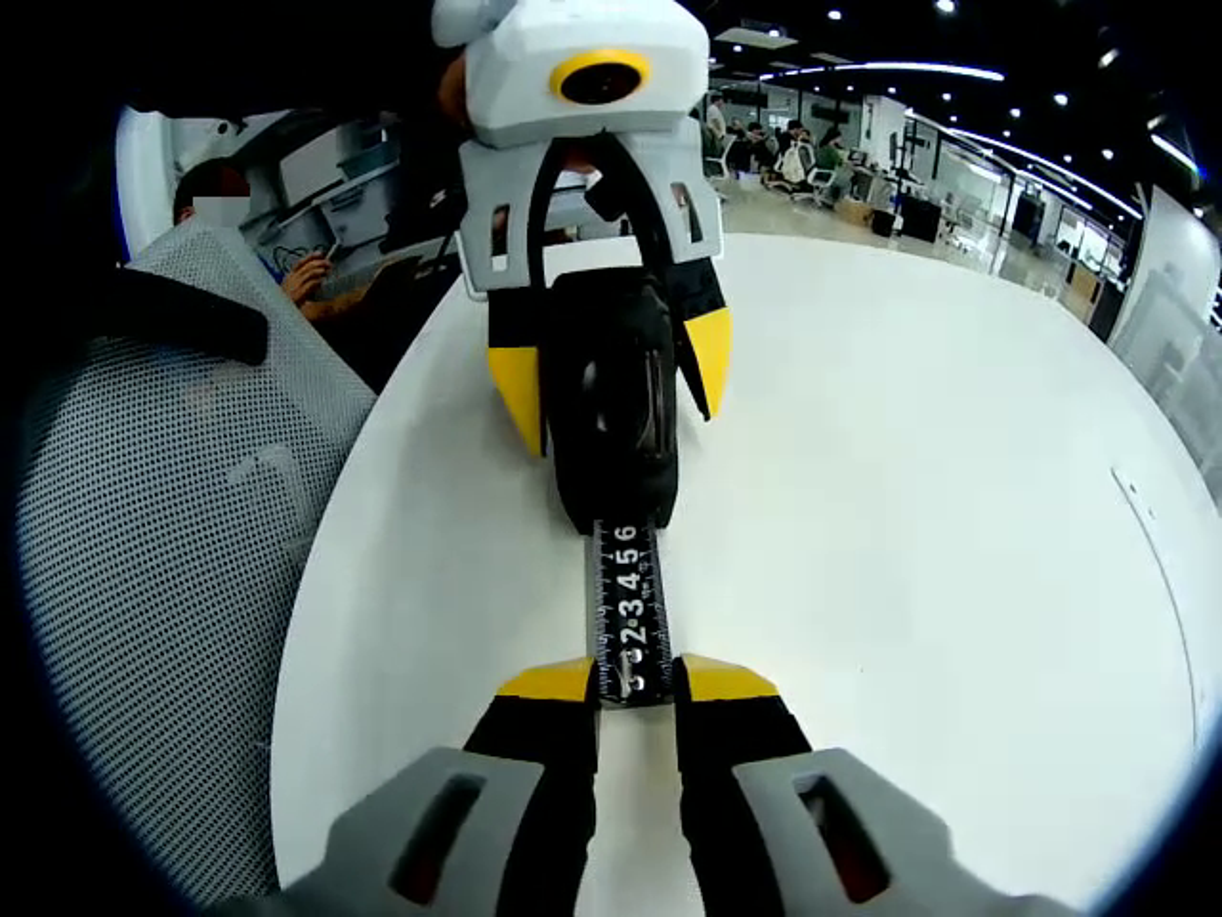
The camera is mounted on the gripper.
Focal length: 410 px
Measured across, the tape measure near (x=631, y=606) comes to 0.02 m.
